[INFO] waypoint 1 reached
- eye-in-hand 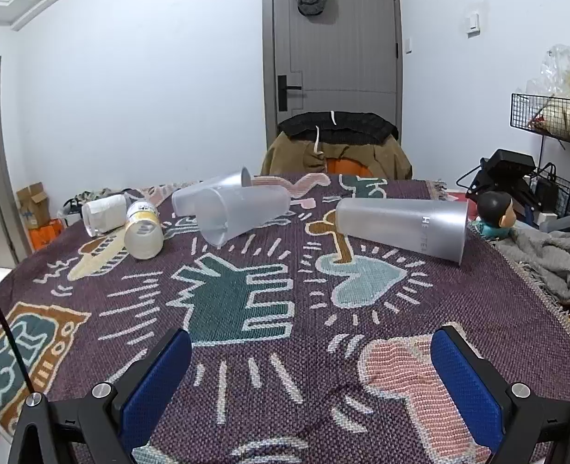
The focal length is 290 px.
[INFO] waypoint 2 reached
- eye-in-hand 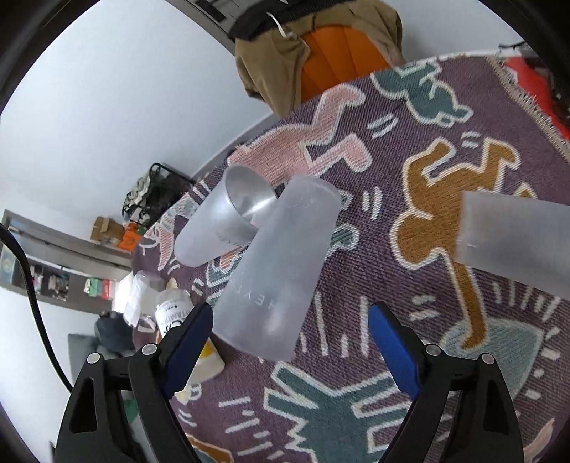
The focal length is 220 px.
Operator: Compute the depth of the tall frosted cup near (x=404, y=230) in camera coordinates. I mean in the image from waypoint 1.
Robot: 0.35 m
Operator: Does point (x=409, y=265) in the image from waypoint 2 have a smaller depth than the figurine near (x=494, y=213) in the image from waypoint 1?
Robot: yes
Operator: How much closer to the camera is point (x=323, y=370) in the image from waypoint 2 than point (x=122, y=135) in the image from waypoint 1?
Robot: 1.54 m
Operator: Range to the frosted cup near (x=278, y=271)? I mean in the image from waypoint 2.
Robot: 0.17 m
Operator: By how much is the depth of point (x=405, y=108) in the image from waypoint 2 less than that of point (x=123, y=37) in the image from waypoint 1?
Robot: 1.21 m
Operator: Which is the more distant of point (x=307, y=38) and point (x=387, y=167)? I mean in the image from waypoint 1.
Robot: point (x=307, y=38)
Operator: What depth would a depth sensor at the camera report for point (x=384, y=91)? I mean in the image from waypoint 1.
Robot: 1.63 m
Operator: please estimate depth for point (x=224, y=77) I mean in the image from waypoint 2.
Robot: 1.07 m
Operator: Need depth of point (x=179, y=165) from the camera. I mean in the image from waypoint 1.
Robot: 1.84 m
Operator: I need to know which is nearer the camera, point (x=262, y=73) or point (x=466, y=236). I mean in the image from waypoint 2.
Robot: point (x=466, y=236)
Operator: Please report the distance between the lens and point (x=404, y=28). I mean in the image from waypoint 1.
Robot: 1.37 m
